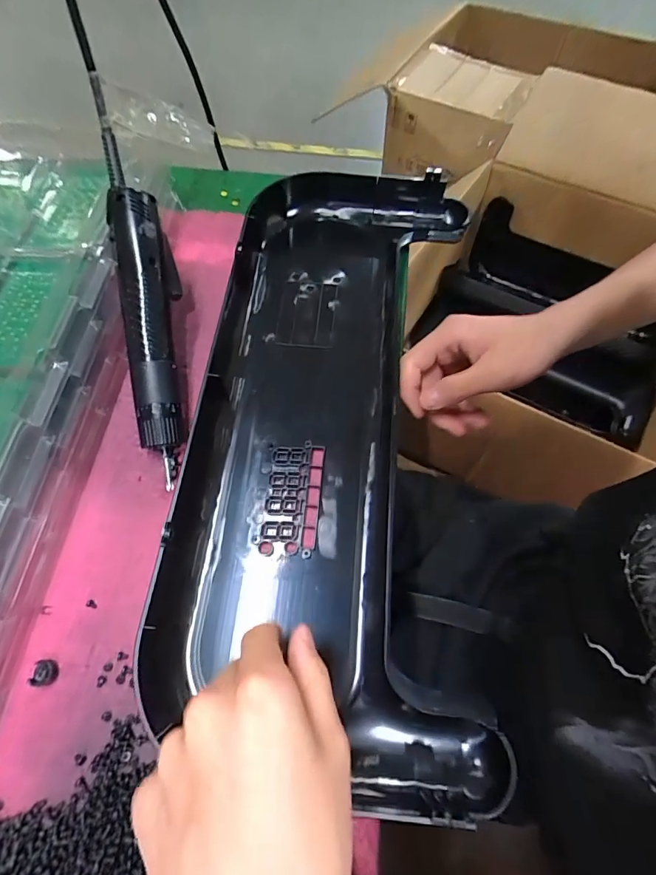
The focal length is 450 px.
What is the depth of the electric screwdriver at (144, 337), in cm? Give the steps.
Opposite edges: (126, 186), (170, 490)
True size across the view ≈ 23.4 cm
Size in the image = √((170 - 126)² + (490 - 186)²) = 307 px
Depth = focal length · true size / size in the image = 450 · 23.4 / 307 = 34.3 cm
